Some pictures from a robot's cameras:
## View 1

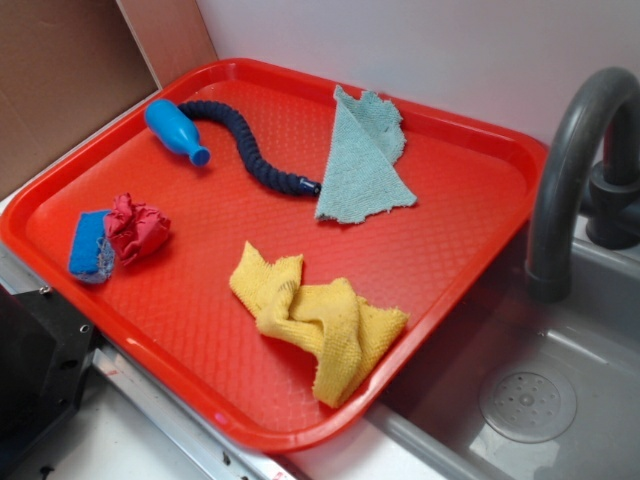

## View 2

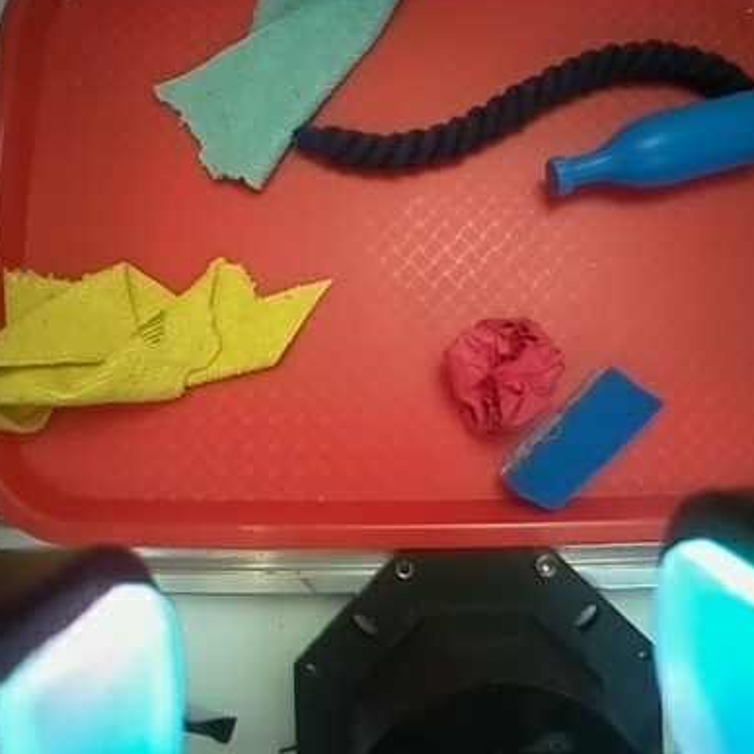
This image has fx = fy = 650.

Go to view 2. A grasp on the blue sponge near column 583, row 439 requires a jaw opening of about 0.031 meters.
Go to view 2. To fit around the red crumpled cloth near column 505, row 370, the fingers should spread 0.048 meters.
